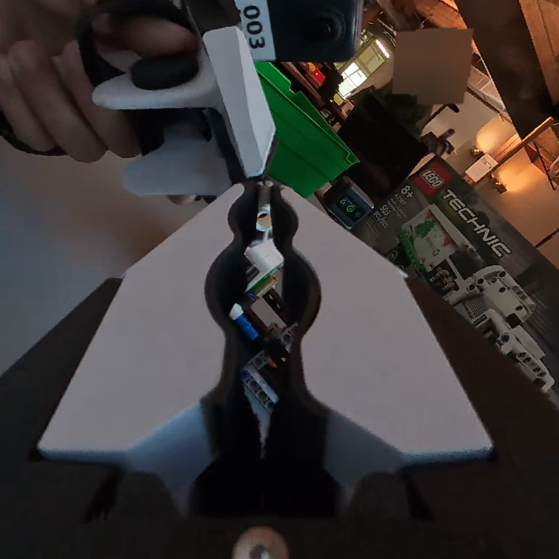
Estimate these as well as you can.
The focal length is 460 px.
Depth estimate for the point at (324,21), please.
24.4 cm

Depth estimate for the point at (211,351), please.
8.0 cm

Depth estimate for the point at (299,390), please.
7.4 cm

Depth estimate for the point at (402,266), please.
60.7 cm

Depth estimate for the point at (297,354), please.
8.0 cm

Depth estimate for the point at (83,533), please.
5.4 cm

